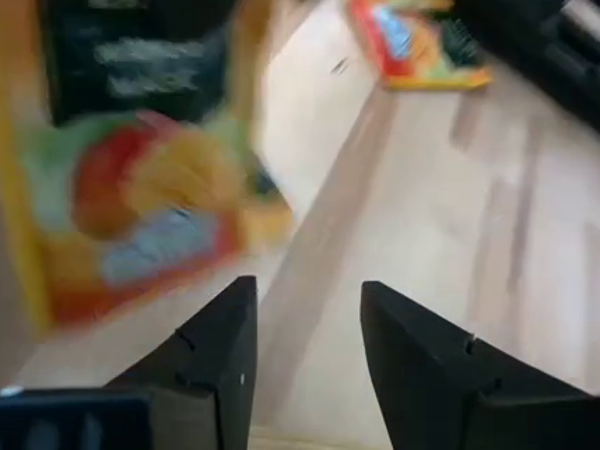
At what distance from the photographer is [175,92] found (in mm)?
95

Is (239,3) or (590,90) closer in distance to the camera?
(239,3)

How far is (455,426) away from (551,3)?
0.902ft

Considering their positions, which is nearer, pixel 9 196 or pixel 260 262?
pixel 9 196

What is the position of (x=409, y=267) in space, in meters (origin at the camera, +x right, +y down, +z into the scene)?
(0.040, 0.016, 0.172)

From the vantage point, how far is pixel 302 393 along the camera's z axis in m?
0.132

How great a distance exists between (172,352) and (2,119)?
5.1 cm

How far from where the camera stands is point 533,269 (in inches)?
8.04

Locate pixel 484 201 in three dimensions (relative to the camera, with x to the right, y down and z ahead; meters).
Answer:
(0.084, -0.011, 0.211)

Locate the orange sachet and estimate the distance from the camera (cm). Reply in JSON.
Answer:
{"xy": [137, 201], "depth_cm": 10.1}

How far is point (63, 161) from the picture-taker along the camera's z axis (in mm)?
86

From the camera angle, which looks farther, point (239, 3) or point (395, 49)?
point (395, 49)

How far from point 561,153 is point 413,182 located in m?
0.122

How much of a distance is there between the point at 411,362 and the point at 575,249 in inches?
7.32

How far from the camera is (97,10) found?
3.05 inches

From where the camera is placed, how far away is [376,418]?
13.9 centimetres

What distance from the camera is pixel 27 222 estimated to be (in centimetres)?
8.7

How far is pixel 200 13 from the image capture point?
0.281 ft
